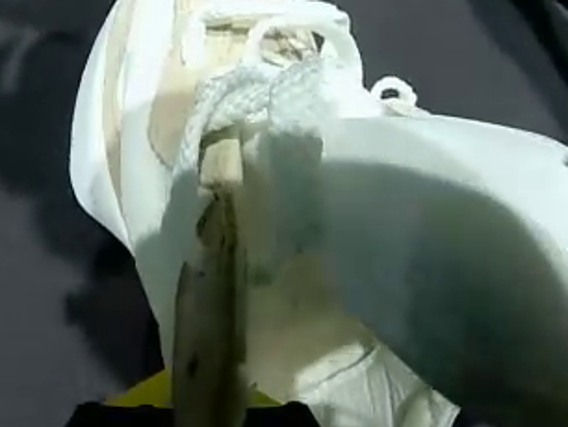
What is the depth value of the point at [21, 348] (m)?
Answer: 0.182
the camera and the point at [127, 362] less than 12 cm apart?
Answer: nope
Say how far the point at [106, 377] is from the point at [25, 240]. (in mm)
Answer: 94
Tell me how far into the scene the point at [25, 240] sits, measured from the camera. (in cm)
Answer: 19.1
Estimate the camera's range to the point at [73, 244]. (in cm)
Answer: 19.8
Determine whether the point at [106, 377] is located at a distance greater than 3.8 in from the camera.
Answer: yep
